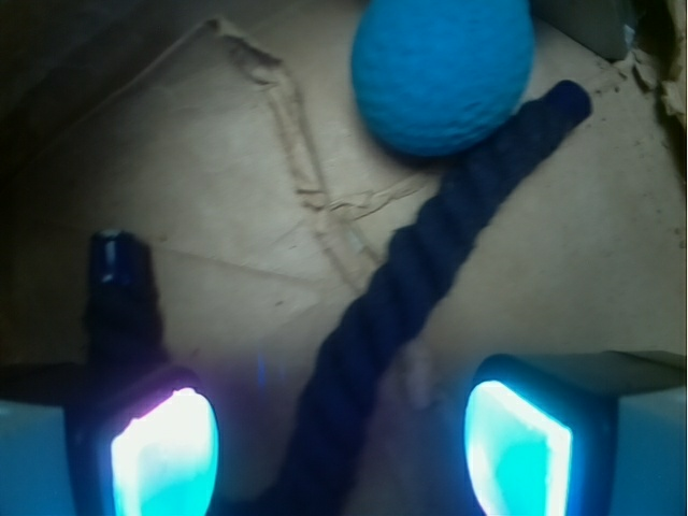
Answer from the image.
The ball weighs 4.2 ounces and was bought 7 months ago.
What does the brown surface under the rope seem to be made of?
Cardboard or thick paper
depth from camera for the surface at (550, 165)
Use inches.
4.0 in
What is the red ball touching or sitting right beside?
The ball is blue, not red; it's beside a dark rope.
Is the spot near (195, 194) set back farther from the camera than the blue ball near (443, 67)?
Yes
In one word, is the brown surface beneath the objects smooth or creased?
Creased
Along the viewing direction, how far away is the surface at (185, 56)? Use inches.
4.1 in
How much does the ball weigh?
4.2 ounces
